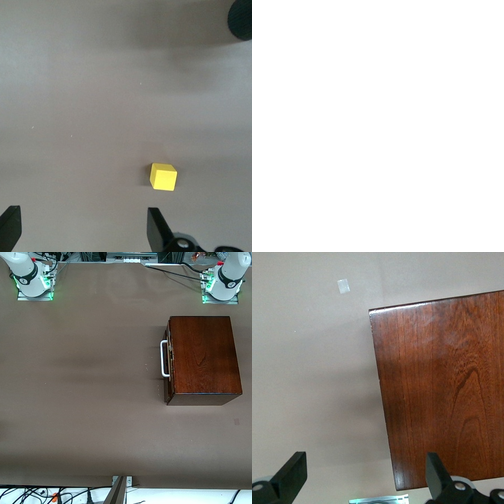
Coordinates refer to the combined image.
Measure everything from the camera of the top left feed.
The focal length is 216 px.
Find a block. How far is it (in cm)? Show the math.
Pixel: (162, 177)
Edges: (149, 175), (176, 178)
Size in pixels = √((176 - 149)² + (178 - 175)²) = 27 px
True size ≈ 6.5 cm
Distance from the camera = focal length × true size / size in pixels = 216 × 6.5 / 27 = 52.0 cm
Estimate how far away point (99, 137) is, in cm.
53.9
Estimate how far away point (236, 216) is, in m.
0.573
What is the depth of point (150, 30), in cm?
47.8
